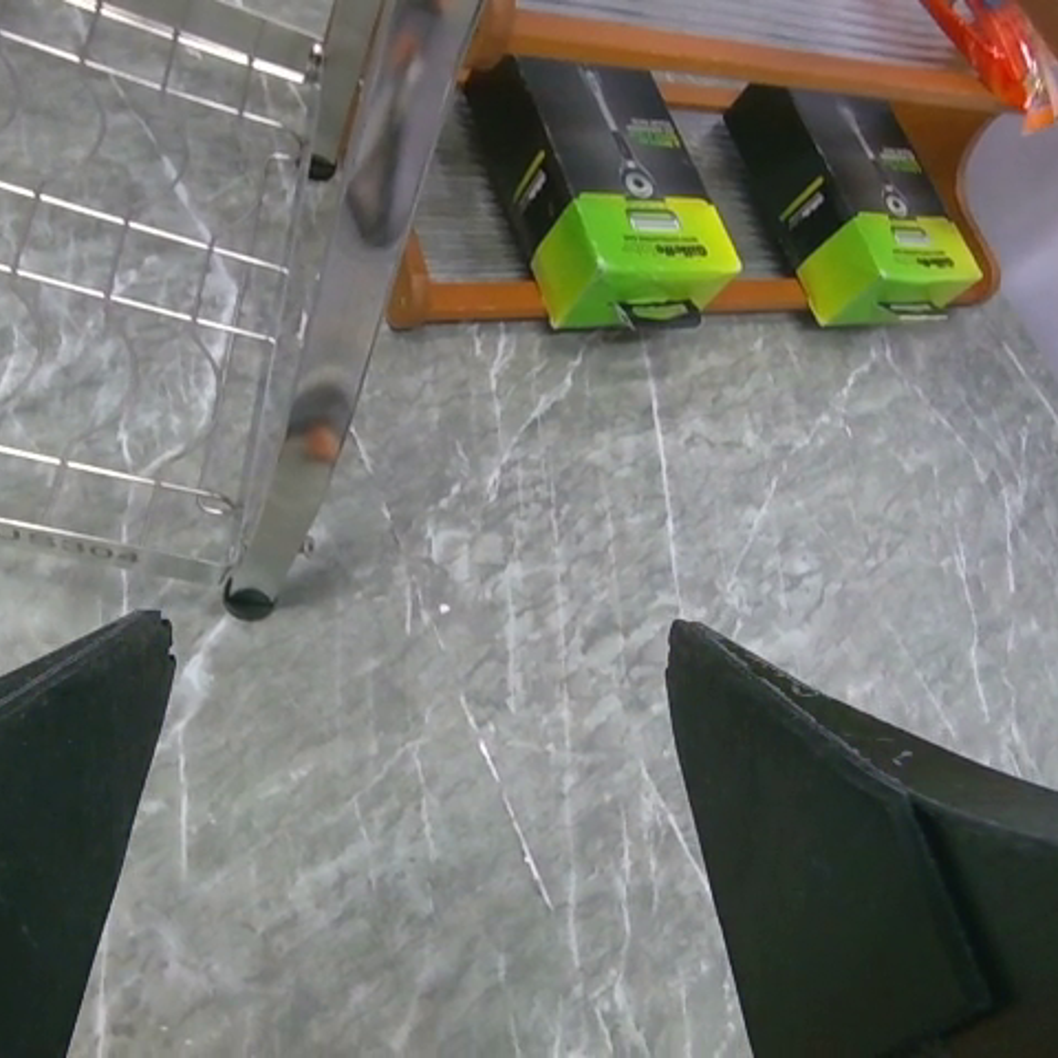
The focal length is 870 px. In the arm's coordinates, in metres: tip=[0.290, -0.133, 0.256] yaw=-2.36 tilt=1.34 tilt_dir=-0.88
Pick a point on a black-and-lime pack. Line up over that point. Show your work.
Black-and-lime pack: pixel (618, 225)
Where the gripper would land: (230, 811)
Gap right in the image: about 0.154 m
Gap up in the image: about 0.295 m
Image right, in the arm's axes = (cos(yaw), sin(yaw)) = (cos(-2.36), sin(-2.36)) = (-0.710, -0.704)
Image up, in the arm's axes = (-sin(yaw), cos(yaw)) = (0.704, -0.710)
Move = gap right * image right + gap up * image up = 0.154 * (-0.710, -0.704) + 0.295 * (0.704, -0.710) = (0.098, -0.318) m
Target = tip + move = (0.290, -0.133) + (0.098, -0.318) = (0.388, -0.451) m
Length of the move = sqrt(0.098^2 + (-0.318)^2) = 0.333 m
Lined up already (within 0.02 m)? 0.333 >= 0.02, so no
